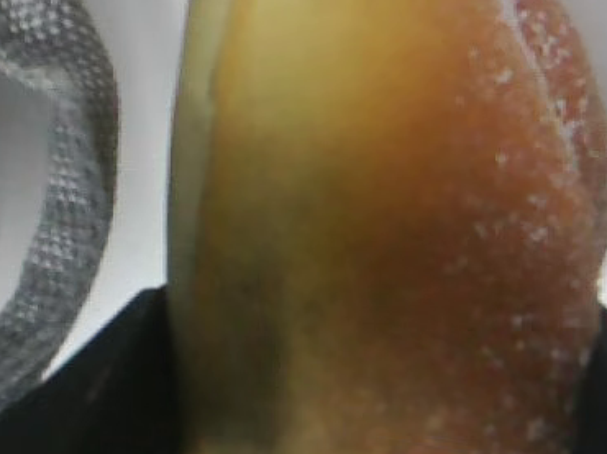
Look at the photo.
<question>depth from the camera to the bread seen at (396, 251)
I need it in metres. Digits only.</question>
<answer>0.09</answer>
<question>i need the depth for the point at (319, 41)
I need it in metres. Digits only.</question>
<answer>0.08</answer>
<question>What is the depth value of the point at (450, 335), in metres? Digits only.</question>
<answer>0.09</answer>
